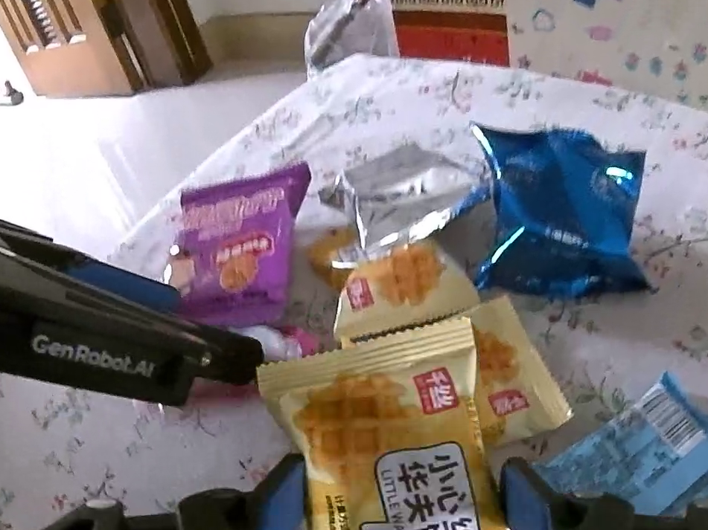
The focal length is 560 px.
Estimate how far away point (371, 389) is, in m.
0.148
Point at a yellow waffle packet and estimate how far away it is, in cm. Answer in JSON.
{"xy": [411, 285], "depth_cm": 26.3}
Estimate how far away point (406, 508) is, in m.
0.133
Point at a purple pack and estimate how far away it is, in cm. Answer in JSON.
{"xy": [233, 247], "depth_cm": 28.9}
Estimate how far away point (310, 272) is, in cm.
30.3
